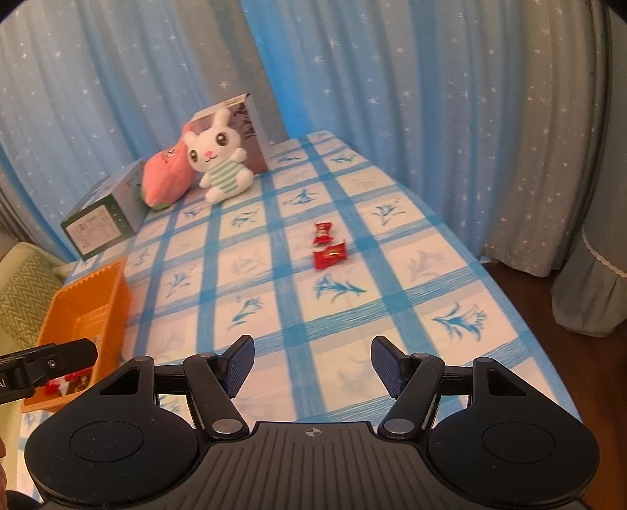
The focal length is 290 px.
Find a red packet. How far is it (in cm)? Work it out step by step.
Location: (334, 254)
Endpoints: (314, 262), (345, 250)
Size in the image = sqrt((345 - 314)**2 + (262 - 250)**2) = 33 px
Actual size ~ 4.4 cm
Distance from the camera = focal length * actual size / size in the image = 290 * 4.4 / 33 = 38.7 cm
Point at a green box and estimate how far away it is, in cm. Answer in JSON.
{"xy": [109, 215], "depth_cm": 57.5}
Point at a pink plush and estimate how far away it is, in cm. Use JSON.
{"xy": [168, 172], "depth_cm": 62.0}
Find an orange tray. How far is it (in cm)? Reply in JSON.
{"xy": [90, 308], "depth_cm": 45.3}
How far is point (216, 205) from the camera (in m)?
0.604
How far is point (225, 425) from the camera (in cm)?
5.7
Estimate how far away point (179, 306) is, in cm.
41.0
